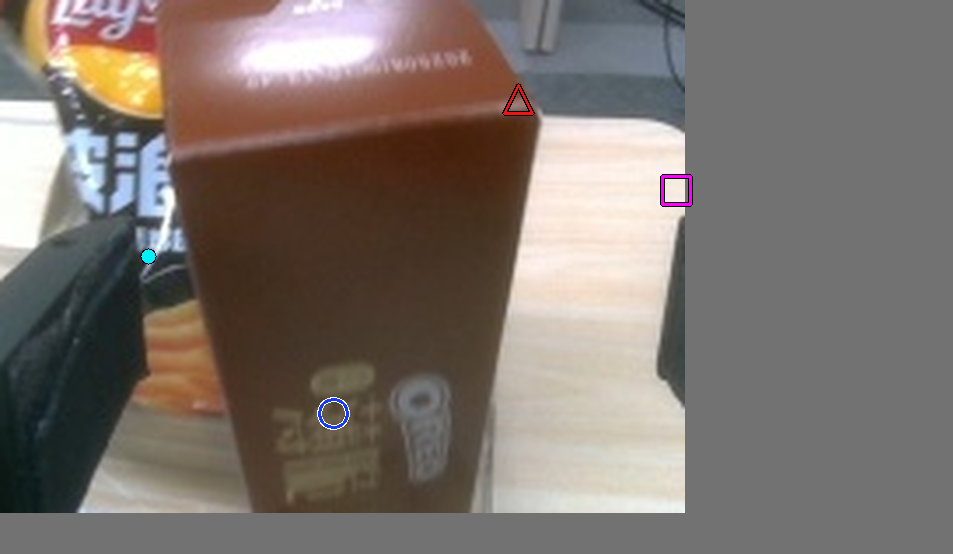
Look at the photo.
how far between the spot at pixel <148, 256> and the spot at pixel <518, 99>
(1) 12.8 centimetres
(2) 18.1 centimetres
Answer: 1
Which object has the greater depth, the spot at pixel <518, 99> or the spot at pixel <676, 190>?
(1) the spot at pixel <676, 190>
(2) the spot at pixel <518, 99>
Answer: 1
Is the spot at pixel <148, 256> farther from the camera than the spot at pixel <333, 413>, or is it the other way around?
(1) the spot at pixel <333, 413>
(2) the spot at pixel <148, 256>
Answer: 2
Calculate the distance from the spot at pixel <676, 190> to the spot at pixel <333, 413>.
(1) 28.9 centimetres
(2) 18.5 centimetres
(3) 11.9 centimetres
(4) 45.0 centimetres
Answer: 1
